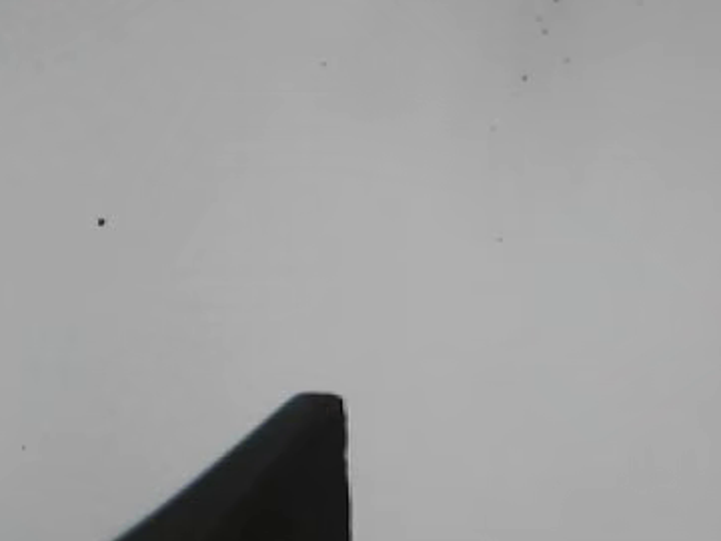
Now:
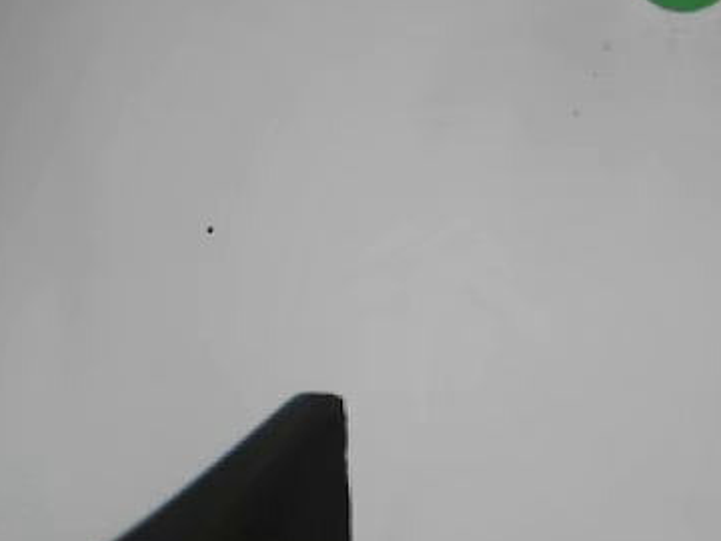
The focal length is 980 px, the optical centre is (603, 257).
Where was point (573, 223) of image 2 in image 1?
[530, 203]
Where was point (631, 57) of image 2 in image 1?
[590, 8]
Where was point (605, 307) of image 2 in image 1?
[571, 297]
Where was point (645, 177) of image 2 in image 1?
[612, 149]
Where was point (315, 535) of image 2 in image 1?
on the gripper
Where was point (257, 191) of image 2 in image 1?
[160, 174]
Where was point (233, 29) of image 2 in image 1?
out of view
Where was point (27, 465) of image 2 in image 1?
out of view
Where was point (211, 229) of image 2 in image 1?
[111, 218]
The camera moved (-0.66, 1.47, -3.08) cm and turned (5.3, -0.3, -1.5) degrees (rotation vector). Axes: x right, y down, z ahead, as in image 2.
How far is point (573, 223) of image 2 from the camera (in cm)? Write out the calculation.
In image 1: (530, 203)
Lens distortion: small
Corrected for the turn = (530, 203) rotated by (-5.3, 0.3, 1.5) degrees = (535, 292)
Shift in y = 292 − 223 = 69 px
Pixels from centre = 292 − 257 = 35 px
Depth = (focal length × move down − pixels from centre × move ahead) / shift = (980 × 1.47 − 35 × (-3.08)) / 69 = (1440.6 − (-107.8)) / 69 = 1548.4 / 69 = 22.4 cm
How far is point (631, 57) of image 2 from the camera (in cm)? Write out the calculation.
In image 1: (590, 8)
Lens distortion: small
Corrected for the turn = (590, 8) rotated by (-5.3, 0.3, 1.5) degrees = (601, 102)
Shift in y = 102 − 57 = 45 px
Pixels from centre = 102 − 257 = -155 px
Depth = (focal length × move down − pixels from centre × move ahead) / shift = (980 × 1.47 − (-155) × (-3.08)) / 45 = (1440.6 − 477.4) / 45 = 963.2 / 45 = 21.4 cm
